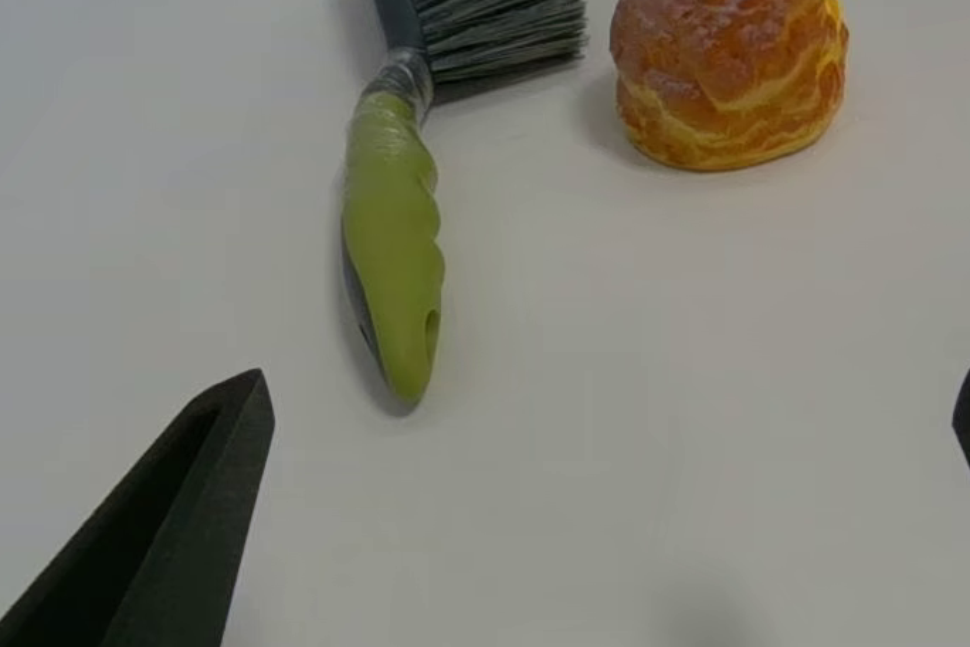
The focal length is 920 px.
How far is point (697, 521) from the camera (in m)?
0.21
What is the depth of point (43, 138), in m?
0.38
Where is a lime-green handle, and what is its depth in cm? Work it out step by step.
Position in the image: (389, 202)
Edge pixels: (347, 250), (436, 243)
Size in pixels = √((436 − 347)² + (250 − 243)²) = 89 px
Actual size ≈ 2.4 cm
Distance = focal length × actual size / size in pixels = 920 × 2.4 / 89 = 24.8 cm
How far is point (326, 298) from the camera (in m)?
0.28
